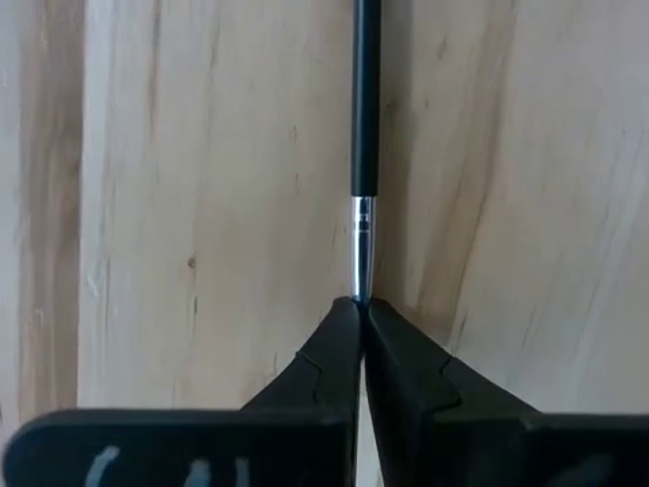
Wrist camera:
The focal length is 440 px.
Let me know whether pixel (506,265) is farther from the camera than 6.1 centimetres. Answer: yes
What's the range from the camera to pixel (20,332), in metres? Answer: 0.120 metres, roughly.
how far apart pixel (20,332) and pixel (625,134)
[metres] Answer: Roughly 0.158 metres in a straight line.
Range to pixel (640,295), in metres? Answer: It's roughly 0.099 metres from the lens.
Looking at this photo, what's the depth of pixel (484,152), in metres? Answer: About 0.096 metres.
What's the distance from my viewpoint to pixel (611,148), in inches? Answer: The camera is 3.7 inches from pixel (611,148).
